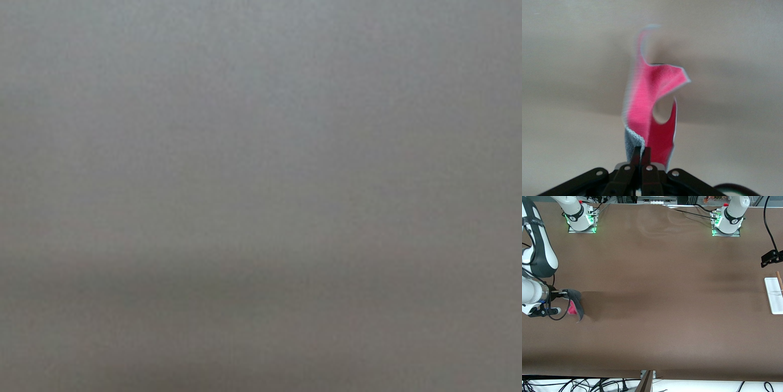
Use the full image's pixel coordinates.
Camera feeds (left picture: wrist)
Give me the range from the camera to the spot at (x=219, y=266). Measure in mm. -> 557 mm
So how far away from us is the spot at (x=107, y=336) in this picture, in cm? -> 56.0 cm
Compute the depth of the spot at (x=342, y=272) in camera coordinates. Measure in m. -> 0.561 m
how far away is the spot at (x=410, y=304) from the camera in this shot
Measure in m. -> 0.565 m
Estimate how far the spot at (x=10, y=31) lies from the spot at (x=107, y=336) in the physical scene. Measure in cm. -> 22.5 cm
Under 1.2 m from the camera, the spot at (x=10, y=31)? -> yes
